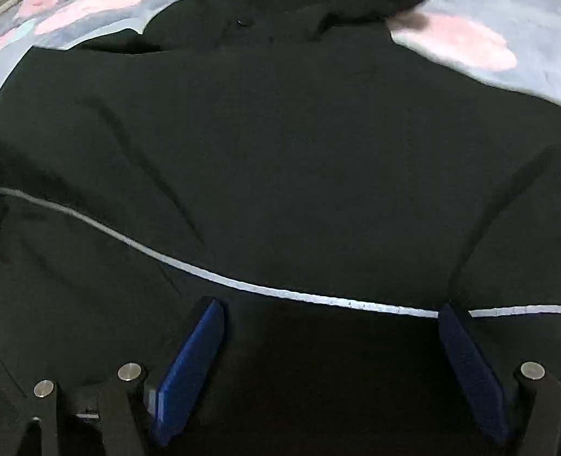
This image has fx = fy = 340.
point <272, 226> camera depth	13.3 cm.
depth at point <300, 358>	10.6 cm.
lens-to-point <189, 195> distance	14.5 cm.
true distance point <235, 16> to point <321, 178>	20.8 cm.
distant one of point <235, 16>, point <335, 336>	Point <235, 16>.
point <321, 178> depth value	13.8 cm.
viewer distance to point <235, 143>	15.1 cm.
